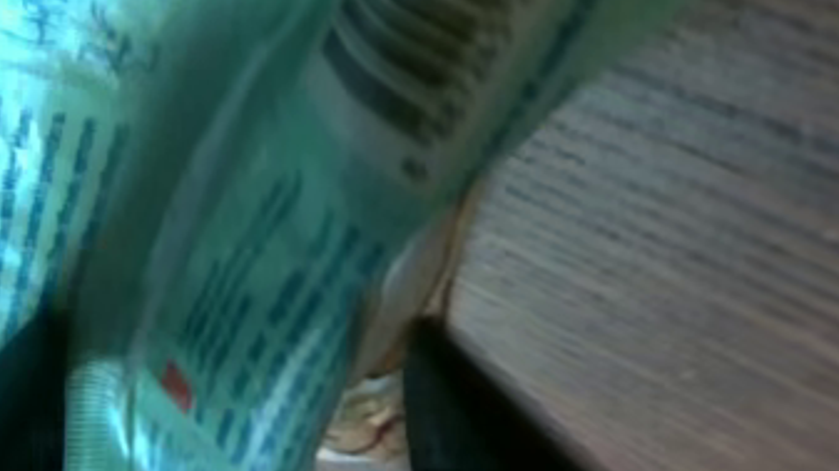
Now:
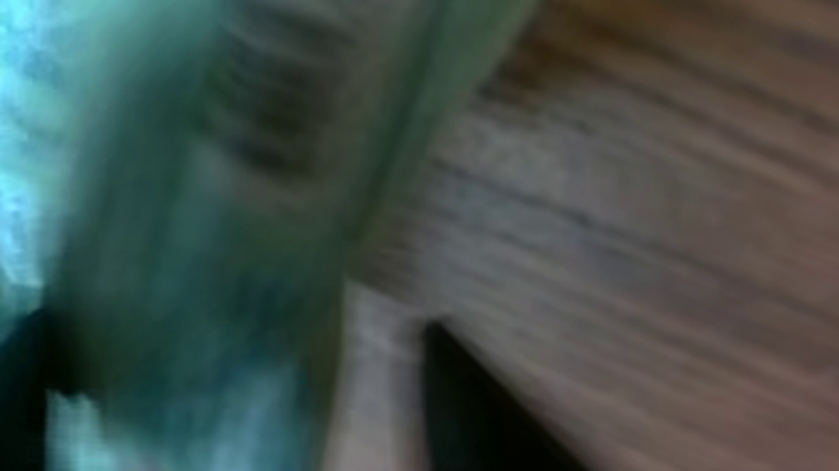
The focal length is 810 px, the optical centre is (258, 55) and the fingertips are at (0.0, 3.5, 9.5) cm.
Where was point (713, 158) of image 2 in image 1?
out of view
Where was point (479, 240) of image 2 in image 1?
[657, 152]
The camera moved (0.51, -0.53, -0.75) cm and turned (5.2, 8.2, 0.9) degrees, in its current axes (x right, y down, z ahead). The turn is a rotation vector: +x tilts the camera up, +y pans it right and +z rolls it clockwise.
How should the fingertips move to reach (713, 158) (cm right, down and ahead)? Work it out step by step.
Same point in image 1: out of view, so can't triangulate
Estimated depth ≈ 10.3 cm
Right of the camera = (x − centre x) × depth / focal length = (713 − 258) × 10.3 / 810 = 5.8 cm
Down from the camera = (y − centre y) × depth / focal length = (158 − 55) × 10.3 / 810 = 1.3 cm
Offset = (right, down, depth) − fingertips = (5.8, 1.3, 10.3) − (0.0, 3.5, 9.5) = (5.8, -2.2, 0.8) cm
If I closed now, would that point be between the fingertips? no
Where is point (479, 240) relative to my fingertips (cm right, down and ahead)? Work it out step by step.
Same point in image 1: (657, 152)
Lens distortion: small
With the camera's turn undone = (657, 152) rotated by (-5.2, -8.2, -0.9) degrees = (528, 215)
Parallax in x = 528 − 479 = 49 px
Pixels from centre = 528 − 258 = 270 px
Depth = (focal length × move right − pixels from centre × move ahead) / parallax = (810 × 0.51 − 270 × (-0.75)) / 49 = (413.1 − (-202.5)) / 49 = 615.6 / 49 = 12.6 cm
Right of the camera = (x − centre x) × depth / focal length = (479 − 258) × 12.6 / 810 = 3.4 cm
Down from the camera = (y − centre y) × depth / focal length = (240 − 55) × 12.6 / 810 = 2.9 cm
Offset = (right, down, depth) − fingertips = (3.4, 2.9, 12.6) − (0.0, 3.5, 9.5) = (3.4, -0.6, 3.1) cm
If I closed now, would that point be between the fingertips? no
